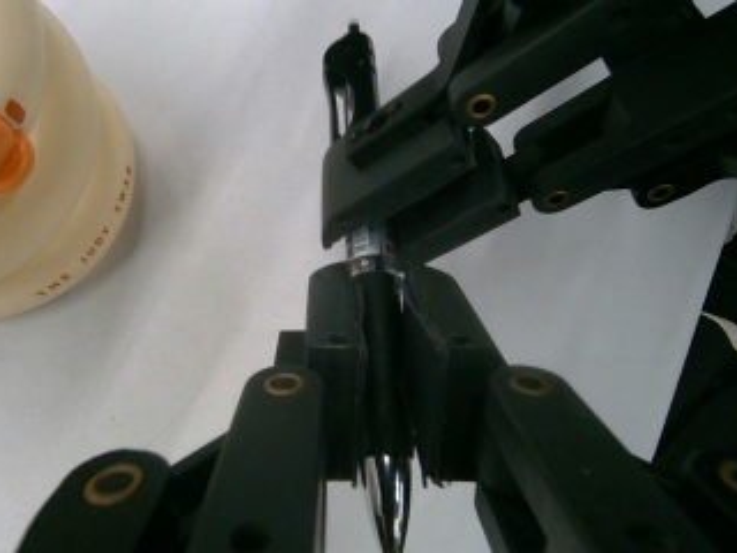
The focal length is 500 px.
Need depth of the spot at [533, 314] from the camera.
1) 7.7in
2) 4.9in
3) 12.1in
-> 1)
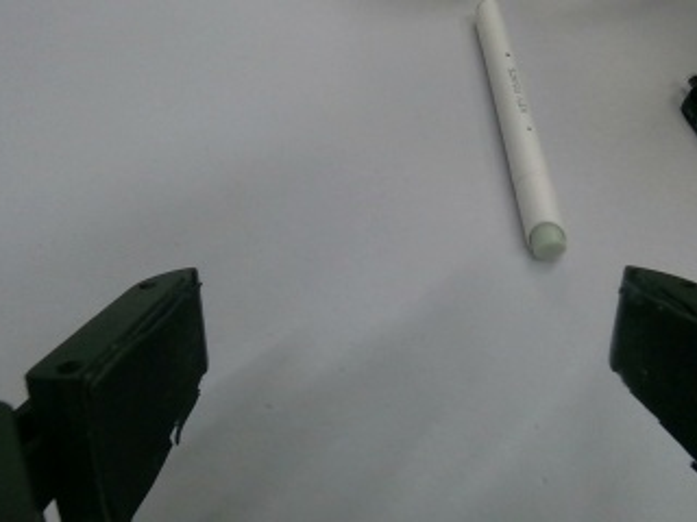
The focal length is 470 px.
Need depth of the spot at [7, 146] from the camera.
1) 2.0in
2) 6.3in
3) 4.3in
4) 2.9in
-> 2)
